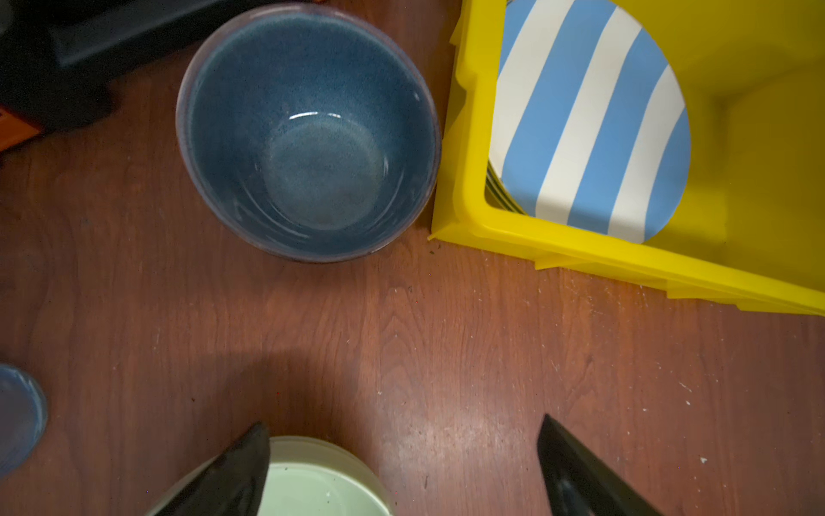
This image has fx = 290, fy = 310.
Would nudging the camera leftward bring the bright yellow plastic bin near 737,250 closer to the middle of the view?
No
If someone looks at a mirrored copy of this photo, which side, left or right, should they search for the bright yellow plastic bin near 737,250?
Left
